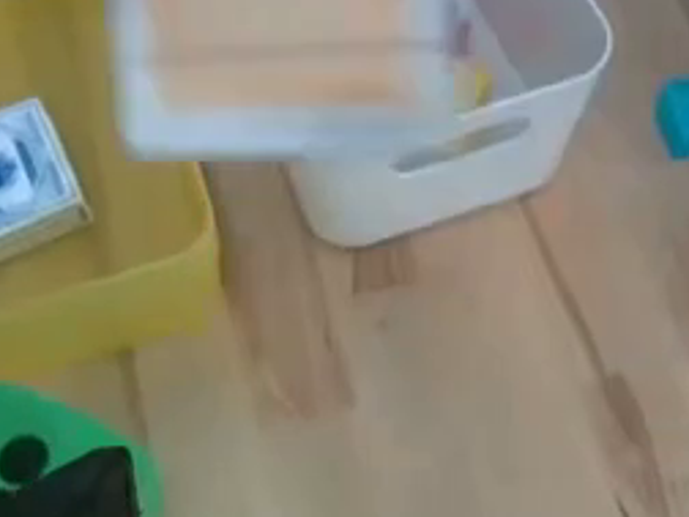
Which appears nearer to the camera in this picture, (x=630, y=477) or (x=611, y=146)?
(x=630, y=477)

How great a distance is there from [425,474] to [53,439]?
0.144 meters

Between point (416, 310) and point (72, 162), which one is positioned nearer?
point (416, 310)

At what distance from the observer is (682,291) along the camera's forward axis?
0.384m

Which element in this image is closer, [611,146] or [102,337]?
[102,337]

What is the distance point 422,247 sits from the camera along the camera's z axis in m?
0.403

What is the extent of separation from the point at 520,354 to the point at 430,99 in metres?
0.230

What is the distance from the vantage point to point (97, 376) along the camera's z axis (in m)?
0.381

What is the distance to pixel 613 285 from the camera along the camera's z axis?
0.387m

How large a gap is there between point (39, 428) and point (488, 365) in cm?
18.0

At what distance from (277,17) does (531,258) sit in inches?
10.05

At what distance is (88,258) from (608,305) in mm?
232

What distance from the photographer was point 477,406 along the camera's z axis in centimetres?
36.3

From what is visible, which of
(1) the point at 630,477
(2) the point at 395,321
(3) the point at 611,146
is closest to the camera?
(1) the point at 630,477

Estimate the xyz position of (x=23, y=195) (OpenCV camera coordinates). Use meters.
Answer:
(-0.142, -0.027, 0.405)

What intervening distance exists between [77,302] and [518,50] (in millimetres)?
238

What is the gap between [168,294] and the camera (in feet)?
1.159

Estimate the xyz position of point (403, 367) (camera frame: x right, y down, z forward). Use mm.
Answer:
(25, 46, 374)

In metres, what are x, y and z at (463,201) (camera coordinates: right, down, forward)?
(0.053, -0.025, 0.393)

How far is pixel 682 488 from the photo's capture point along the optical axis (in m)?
0.339

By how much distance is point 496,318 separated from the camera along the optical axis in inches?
15.07

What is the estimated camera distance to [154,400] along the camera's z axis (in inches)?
14.71

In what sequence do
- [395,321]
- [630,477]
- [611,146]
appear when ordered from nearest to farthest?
[630,477], [395,321], [611,146]
